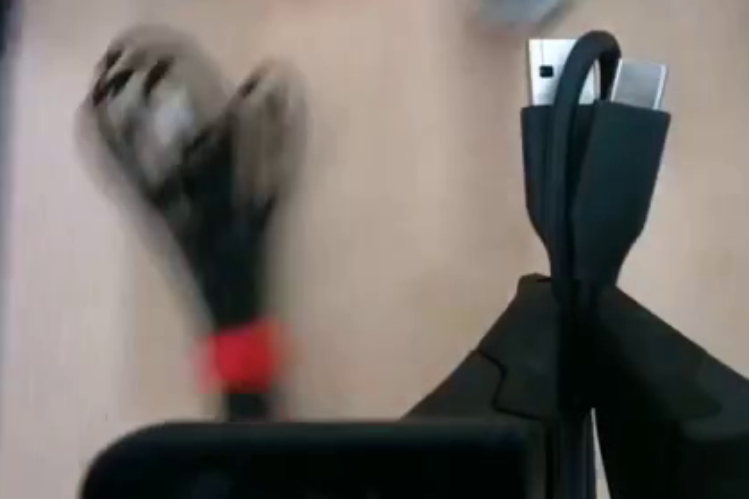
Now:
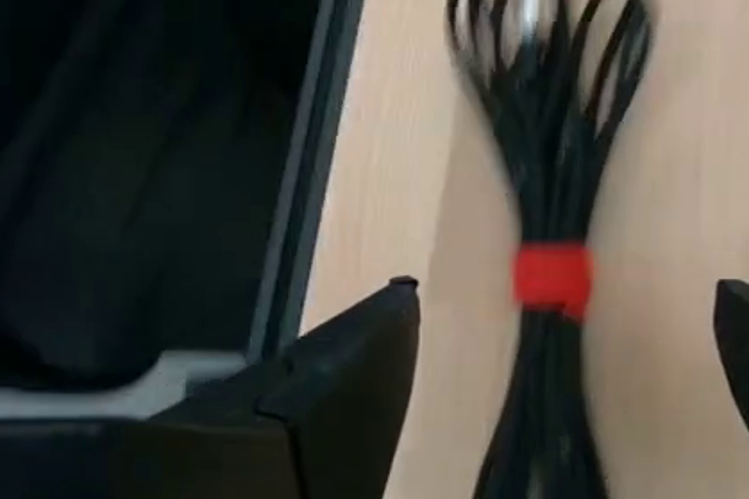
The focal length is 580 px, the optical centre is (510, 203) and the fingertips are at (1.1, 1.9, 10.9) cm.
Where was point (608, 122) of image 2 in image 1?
[267, 204]
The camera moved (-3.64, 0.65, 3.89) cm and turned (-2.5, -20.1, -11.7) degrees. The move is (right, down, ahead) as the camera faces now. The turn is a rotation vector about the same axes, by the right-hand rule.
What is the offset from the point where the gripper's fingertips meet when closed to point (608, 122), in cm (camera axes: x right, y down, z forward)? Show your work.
In image 1: (267, 204)
Lens distortion: small
Corrected for the turn = (267, 204) rotated by (2.5, 20.1, 11.7) degrees = (489, 154)
Disparity in x = 489 - 608 = -119 px
Pixels from centre = 489 - 510 = -21 px
Depth = (focal length · move right - pixels from centre · move ahead) / disparity = (580 · (-3.64) - (-21) · 3.89) / (-119) = (-2111.2 - (-81.69)) / (-119) = -2029.51 / (-119) = 17.1 cm
Right of the camera = (x - centre x) · depth / focal length = (608 - 510) · 17.1 / 580 = 2.9 cm
Down from the camera = (y - centre y) · depth / focal length = (122 - 203) · 17.1 / 580 = -2.4 cm
From the fingertips = (right, down, depth) - fingertips = (2.9, -2.4, 17.1) - (1.1, 1.9, 10.9) = (1.8, -4.3, 6.2) cm
Between the fingers? no
